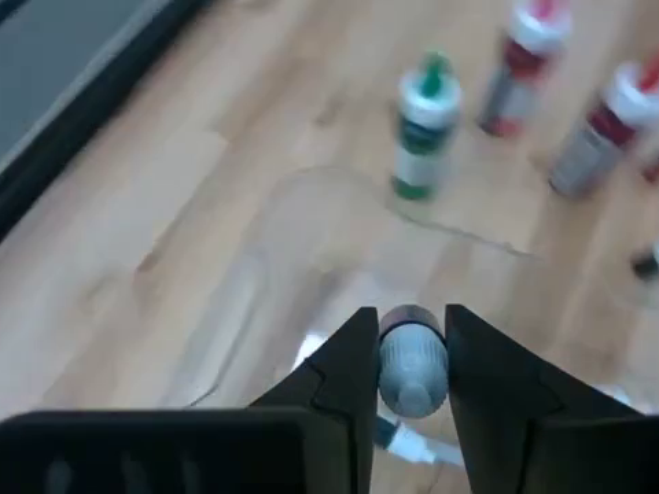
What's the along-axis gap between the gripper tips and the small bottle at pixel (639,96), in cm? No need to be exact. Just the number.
15

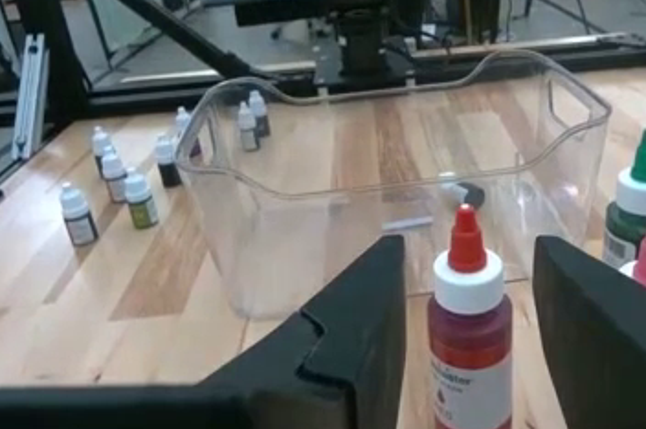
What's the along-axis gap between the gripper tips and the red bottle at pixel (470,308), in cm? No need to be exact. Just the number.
9

